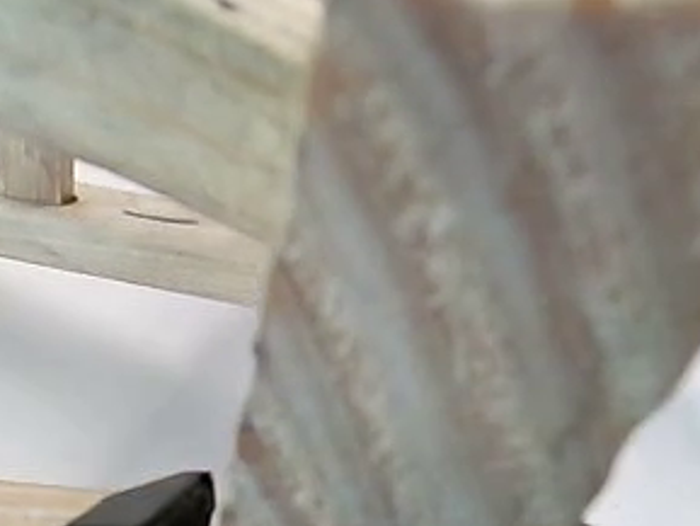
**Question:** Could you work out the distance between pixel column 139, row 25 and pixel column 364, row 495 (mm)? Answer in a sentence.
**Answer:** The distance of pixel column 139, row 25 from pixel column 364, row 495 is about 42 mm.

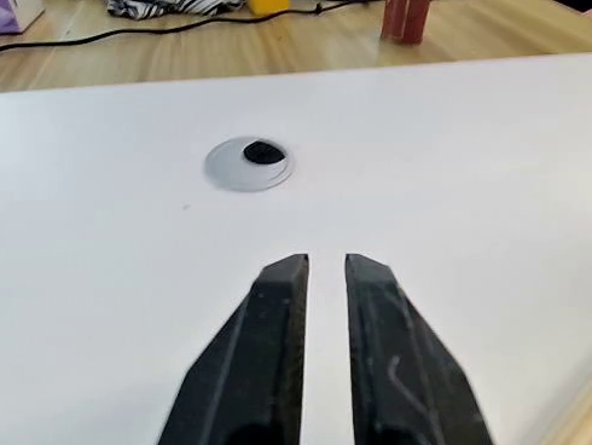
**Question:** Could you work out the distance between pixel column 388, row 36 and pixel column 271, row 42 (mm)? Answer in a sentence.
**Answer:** The distance of pixel column 388, row 36 from pixel column 271, row 42 is about 146 mm.

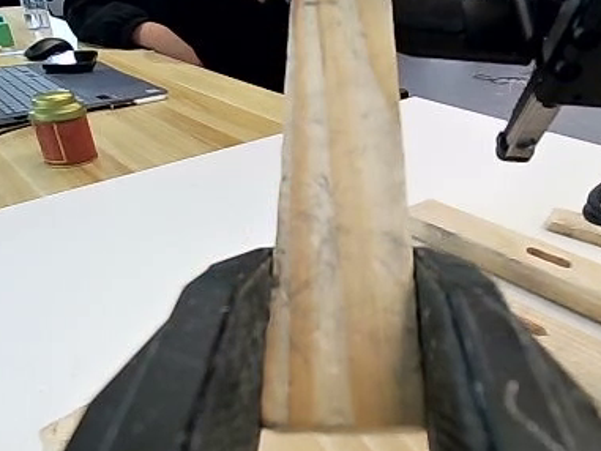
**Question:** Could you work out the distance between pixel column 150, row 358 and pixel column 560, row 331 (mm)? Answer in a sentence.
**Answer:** The distance of pixel column 150, row 358 from pixel column 560, row 331 is about 248 mm.

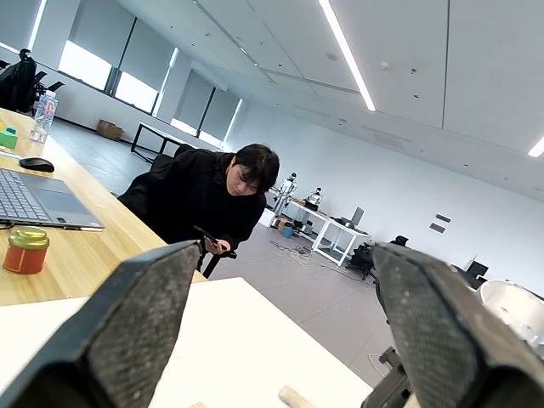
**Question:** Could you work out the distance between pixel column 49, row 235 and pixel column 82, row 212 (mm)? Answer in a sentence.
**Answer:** The distance of pixel column 49, row 235 from pixel column 82, row 212 is about 159 mm.

